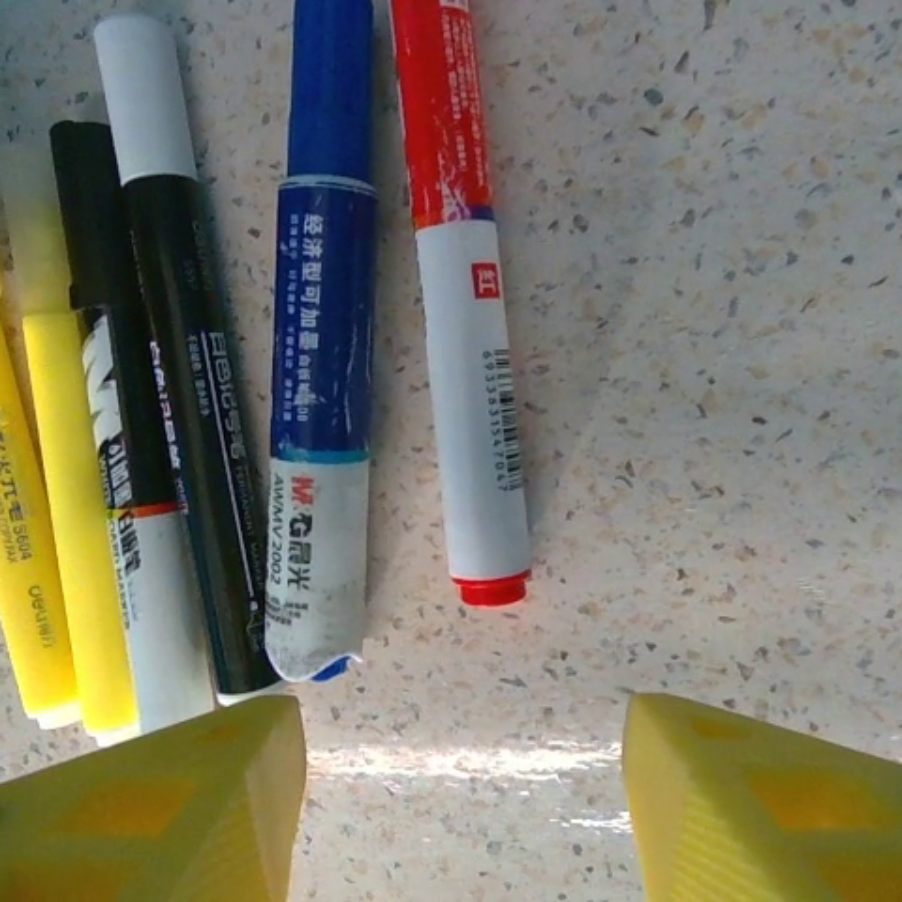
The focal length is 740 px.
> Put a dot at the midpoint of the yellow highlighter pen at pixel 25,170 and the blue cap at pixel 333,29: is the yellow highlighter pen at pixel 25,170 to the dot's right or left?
left
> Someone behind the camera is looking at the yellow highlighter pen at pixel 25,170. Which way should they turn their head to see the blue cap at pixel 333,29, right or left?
right
